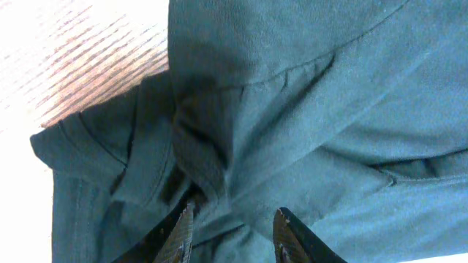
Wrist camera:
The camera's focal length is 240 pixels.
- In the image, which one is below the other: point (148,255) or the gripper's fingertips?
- point (148,255)
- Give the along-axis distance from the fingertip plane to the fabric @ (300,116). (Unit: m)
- 0.064 meters
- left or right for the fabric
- right
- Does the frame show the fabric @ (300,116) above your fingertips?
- yes
